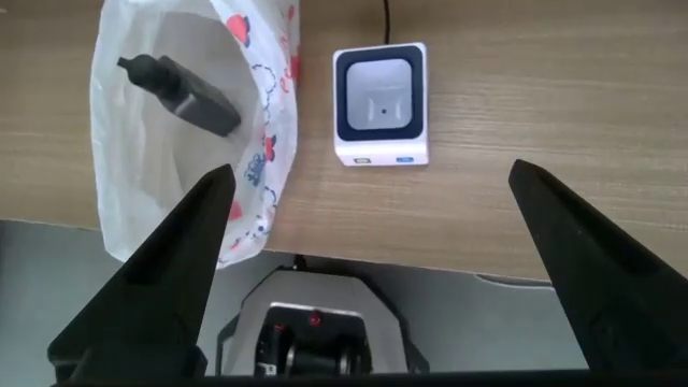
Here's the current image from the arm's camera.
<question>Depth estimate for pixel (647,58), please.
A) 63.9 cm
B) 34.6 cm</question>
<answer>B</answer>
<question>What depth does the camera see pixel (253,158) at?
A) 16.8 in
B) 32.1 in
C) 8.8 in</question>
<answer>A</answer>
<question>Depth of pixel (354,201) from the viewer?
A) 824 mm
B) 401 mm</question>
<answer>B</answer>
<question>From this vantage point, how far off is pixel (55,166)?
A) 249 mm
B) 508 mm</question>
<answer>B</answer>
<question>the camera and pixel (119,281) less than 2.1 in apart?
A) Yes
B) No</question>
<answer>B</answer>
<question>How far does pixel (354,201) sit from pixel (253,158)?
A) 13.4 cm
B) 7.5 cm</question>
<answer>A</answer>
